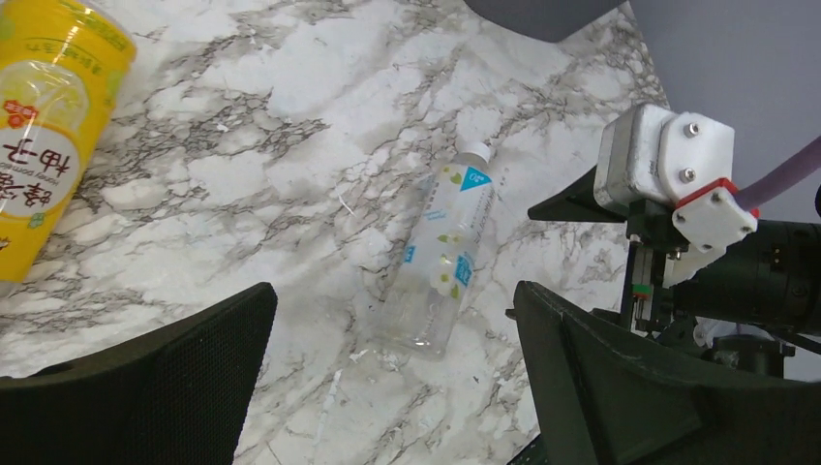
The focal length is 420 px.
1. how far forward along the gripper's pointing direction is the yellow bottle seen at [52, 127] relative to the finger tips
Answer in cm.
12.5 cm
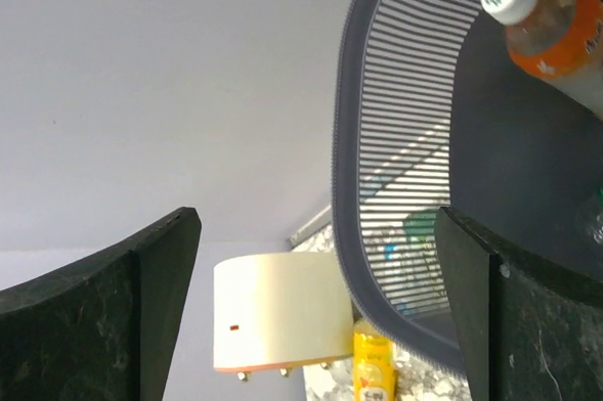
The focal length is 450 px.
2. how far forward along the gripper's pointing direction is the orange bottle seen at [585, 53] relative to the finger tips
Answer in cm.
16.1 cm
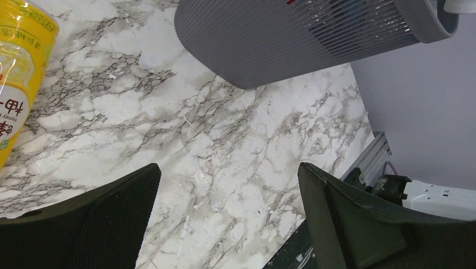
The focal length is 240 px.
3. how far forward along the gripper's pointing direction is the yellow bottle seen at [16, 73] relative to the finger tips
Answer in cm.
10.6 cm
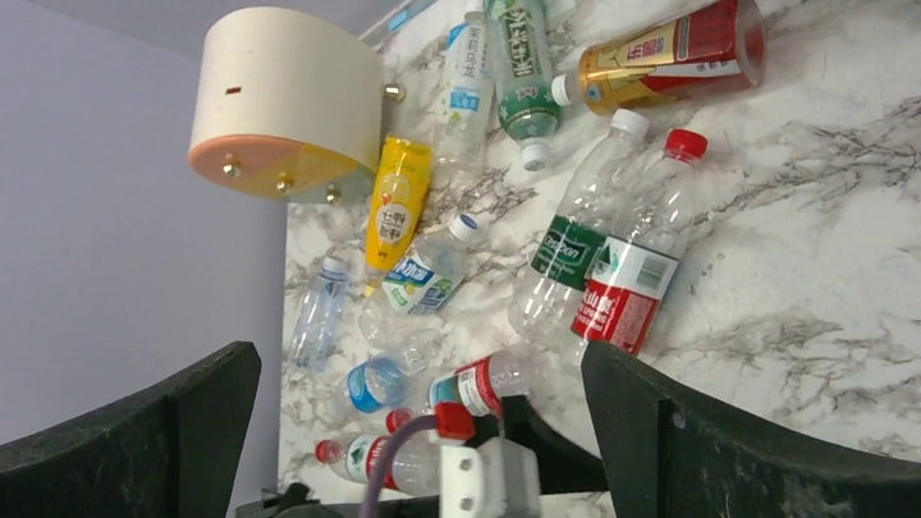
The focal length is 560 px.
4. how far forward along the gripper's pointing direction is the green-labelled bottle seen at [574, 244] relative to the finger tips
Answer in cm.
26.1 cm
